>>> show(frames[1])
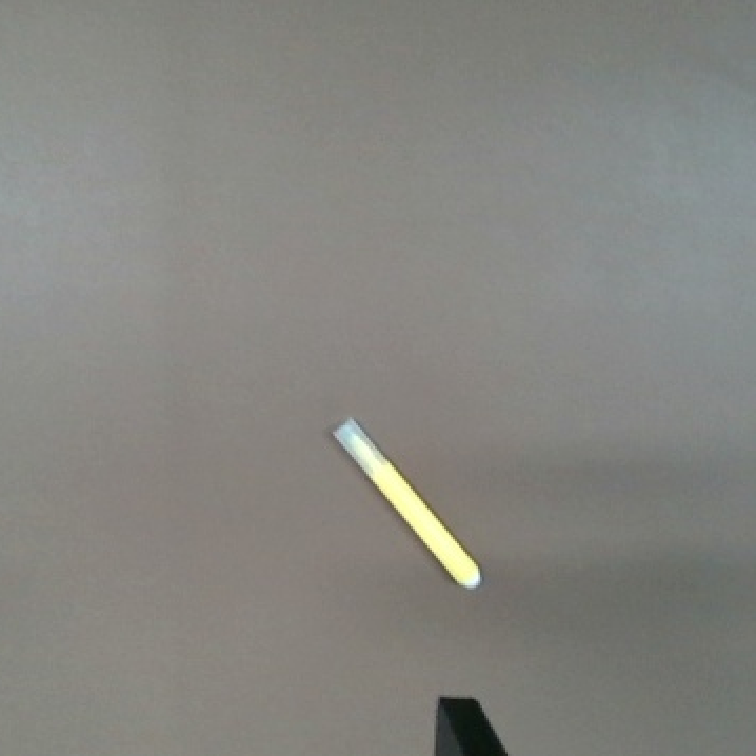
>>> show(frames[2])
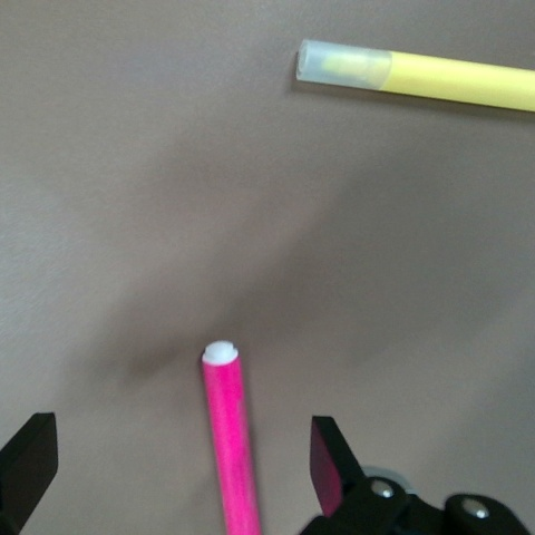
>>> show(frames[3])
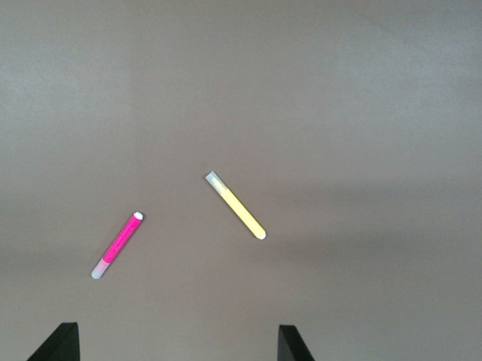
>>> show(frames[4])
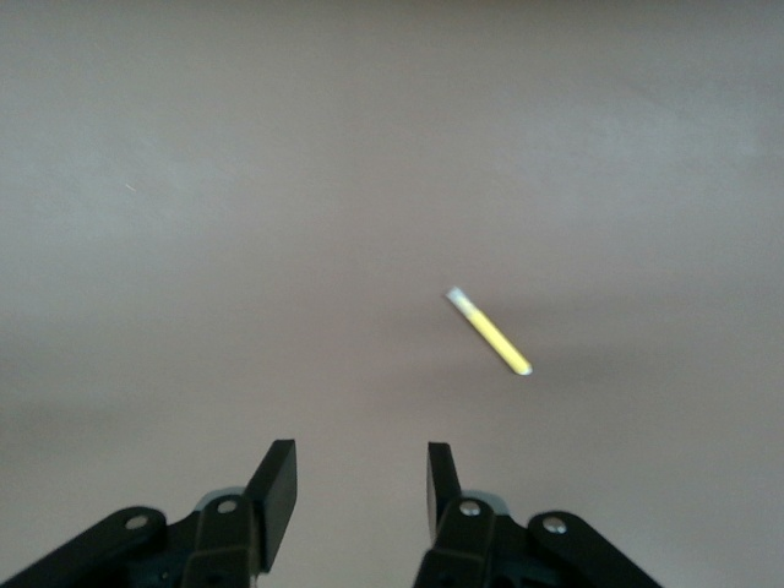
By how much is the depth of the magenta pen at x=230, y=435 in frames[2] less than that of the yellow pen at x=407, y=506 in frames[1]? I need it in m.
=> 0.314m
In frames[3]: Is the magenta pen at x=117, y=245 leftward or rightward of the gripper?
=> Left
